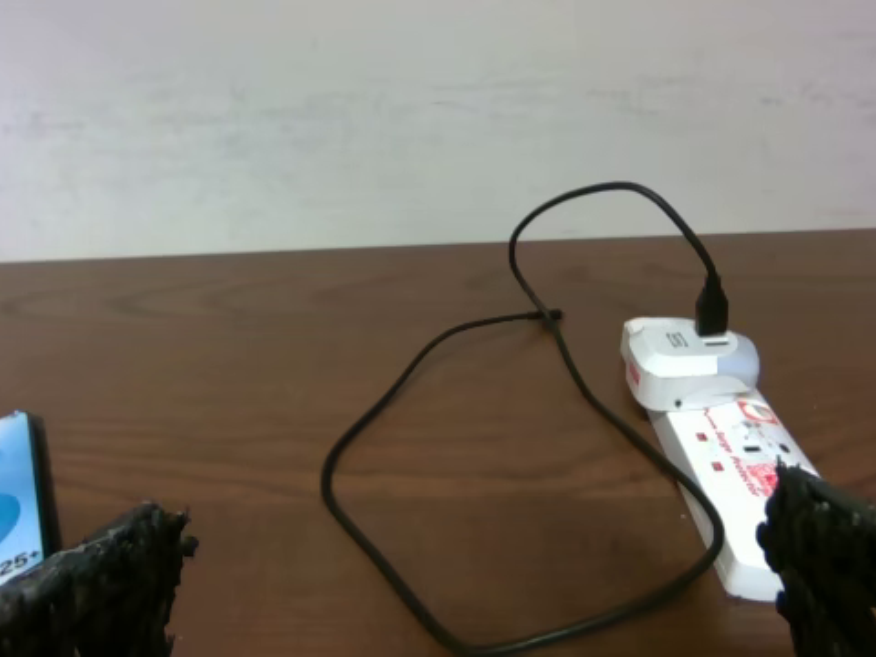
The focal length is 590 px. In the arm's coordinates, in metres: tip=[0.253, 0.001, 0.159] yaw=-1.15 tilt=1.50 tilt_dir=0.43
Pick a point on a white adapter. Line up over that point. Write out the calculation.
White adapter: pixel (674, 353)
Going straight down, the gripper lands: below the picture
Error right in the picture ≈ 0.118 m
Error up in the picture ≈ 0.215 m
Picture right, in the arm's axes = (cos(yaw), sin(yaw)) = (cos(-1.15), sin(-1.15)) = (0.408, -0.913)
Picture up, in the arm's axes = (-sin(yaw), cos(yaw)) = (0.913, 0.408)
Move = error right * picture right + error up * picture up = 0.118 * (0.408, -0.913) + 0.215 * (0.913, 0.408) = (0.244, -0.020) m
Target = tip + move = (0.253, 0.001) + (0.244, -0.020) = (0.497, -0.019) m
Distance to move = sqrt(0.244^2 + (-0.020)^2) = 0.245 m
Already lined up (within 0.02 m)? 0.245 >= 0.02, so no
